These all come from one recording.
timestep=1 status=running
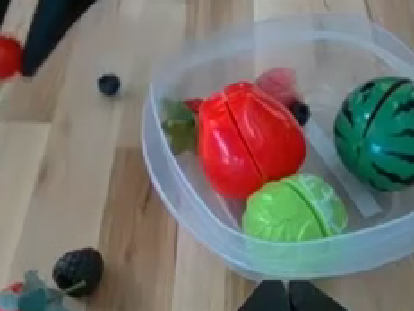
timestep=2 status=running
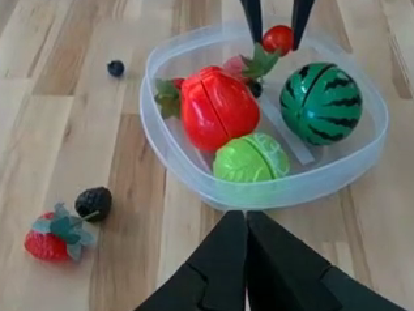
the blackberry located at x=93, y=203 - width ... 26 mm
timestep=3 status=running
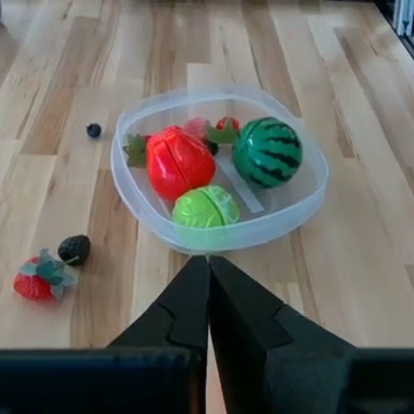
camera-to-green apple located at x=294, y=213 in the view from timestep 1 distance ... 283 mm
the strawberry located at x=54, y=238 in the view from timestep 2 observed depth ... 274 mm
